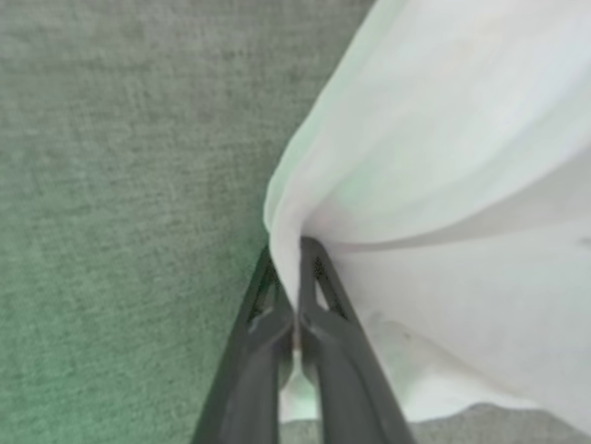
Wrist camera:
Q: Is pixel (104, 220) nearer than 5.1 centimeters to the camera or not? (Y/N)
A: N
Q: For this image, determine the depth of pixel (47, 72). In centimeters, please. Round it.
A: Maybe 6 centimeters.
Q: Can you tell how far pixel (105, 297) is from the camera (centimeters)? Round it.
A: Roughly 8 centimeters.
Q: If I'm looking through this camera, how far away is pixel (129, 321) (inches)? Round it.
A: Looks like 3 inches.
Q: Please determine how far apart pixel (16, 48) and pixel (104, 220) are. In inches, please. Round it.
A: I get 1 inch.
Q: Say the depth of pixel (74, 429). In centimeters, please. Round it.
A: 9 centimeters from the camera.
